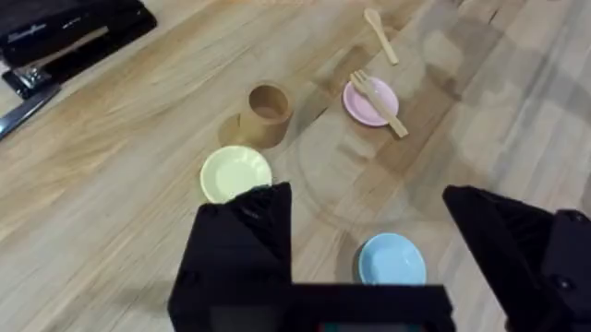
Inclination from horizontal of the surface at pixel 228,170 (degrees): 3
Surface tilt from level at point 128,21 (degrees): 82
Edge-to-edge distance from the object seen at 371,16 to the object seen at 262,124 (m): 0.207
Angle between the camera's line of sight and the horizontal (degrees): 64
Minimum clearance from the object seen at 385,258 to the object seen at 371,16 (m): 0.262
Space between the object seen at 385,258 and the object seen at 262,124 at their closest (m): 0.153
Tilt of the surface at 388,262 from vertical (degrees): 88
